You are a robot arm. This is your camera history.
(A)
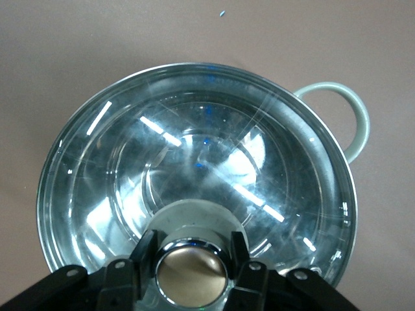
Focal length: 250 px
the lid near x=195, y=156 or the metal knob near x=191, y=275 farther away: The lid
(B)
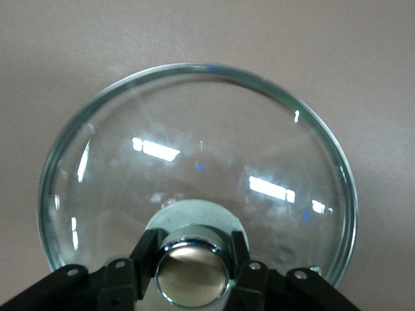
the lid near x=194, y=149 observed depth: 18.6 cm
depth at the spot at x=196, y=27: 18.7 cm
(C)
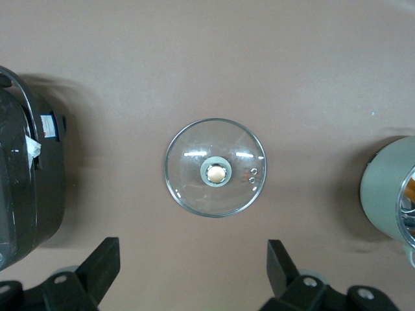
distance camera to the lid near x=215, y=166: 54.5 cm
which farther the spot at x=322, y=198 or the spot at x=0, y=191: The spot at x=322, y=198
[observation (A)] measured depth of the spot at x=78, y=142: 18.6 cm
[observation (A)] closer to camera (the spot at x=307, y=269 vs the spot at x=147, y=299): The spot at x=307, y=269
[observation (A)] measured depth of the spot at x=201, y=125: 23.8 cm
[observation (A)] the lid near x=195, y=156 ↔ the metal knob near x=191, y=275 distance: 13.7 cm
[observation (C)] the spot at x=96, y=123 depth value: 58.2 cm
